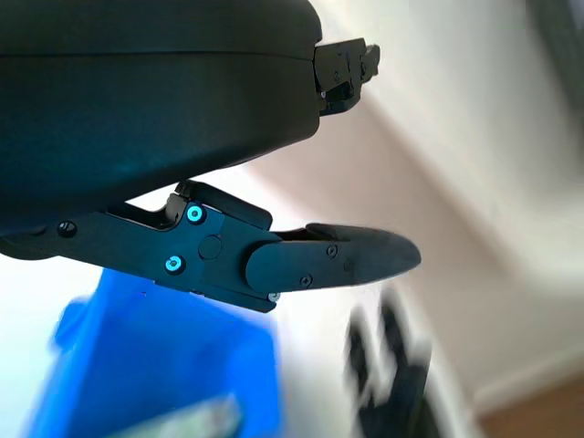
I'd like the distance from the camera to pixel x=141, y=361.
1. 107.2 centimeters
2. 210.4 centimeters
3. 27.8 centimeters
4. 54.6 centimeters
3

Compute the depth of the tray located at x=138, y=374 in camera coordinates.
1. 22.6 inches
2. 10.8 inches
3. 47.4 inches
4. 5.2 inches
2

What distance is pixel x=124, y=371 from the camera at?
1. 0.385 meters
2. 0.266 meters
2

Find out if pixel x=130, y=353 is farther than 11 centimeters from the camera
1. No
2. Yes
2

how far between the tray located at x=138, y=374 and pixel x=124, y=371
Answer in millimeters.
13 millimeters

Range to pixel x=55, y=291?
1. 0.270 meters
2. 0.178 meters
1

